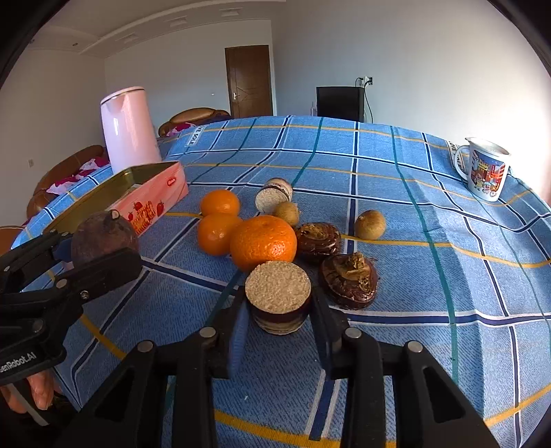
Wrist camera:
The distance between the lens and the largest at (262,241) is 13 centimetres.
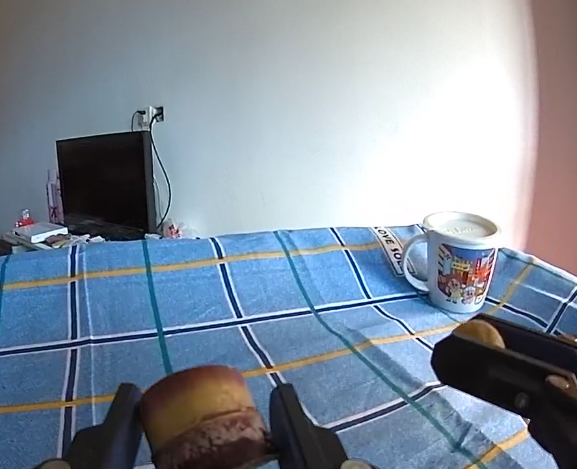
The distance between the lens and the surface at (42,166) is 233 centimetres.
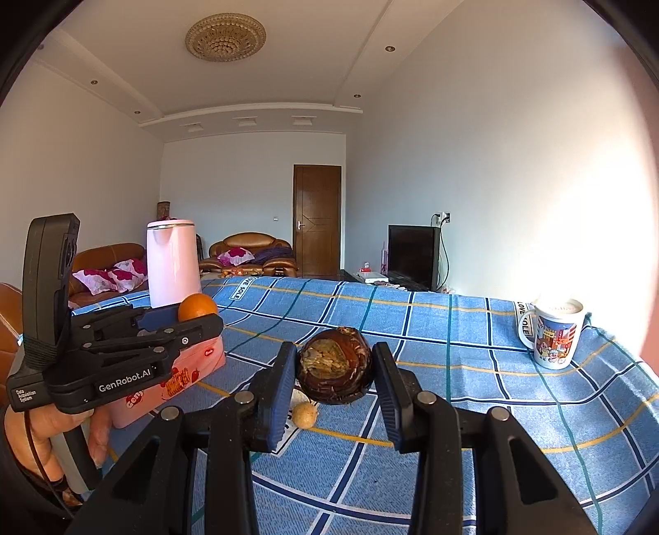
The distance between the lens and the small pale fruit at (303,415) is 21 centimetres.
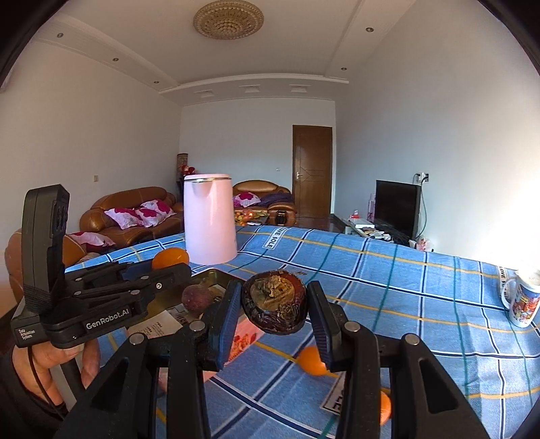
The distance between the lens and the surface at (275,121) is 402 centimetres.
